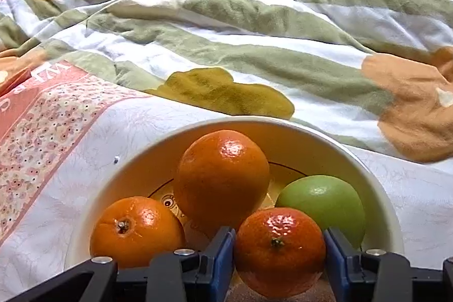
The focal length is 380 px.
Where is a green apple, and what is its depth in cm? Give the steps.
Pixel: (322, 204)
Edge pixels: (290, 183), (366, 222)
Size in pixels = √((366 − 290)² + (222 − 183)²) = 85 px
True size ≈ 4.5 cm
Distance from the camera = focal length × true size / size in pixels = 380 × 4.5 / 85 = 20.1 cm
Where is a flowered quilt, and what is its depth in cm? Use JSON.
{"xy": [322, 27], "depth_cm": 67.4}
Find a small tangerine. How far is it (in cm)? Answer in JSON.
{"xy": [279, 249], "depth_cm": 12.0}
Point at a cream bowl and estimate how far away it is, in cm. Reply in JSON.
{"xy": [109, 183], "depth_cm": 23.7}
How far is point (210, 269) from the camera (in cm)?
10.0
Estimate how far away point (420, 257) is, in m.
0.218
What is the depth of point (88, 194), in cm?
27.6
